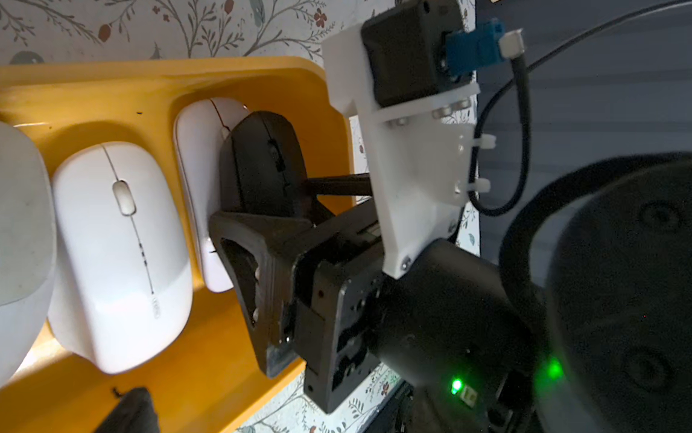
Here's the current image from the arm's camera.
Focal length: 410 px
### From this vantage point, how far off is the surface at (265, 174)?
about 21.2 centimetres

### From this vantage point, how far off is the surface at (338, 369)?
about 16.3 centimetres

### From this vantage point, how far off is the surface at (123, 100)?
about 18.5 centimetres

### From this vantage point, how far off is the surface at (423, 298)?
about 15.7 centimetres

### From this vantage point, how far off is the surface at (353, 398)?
about 41.4 centimetres

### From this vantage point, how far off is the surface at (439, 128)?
about 15.0 centimetres

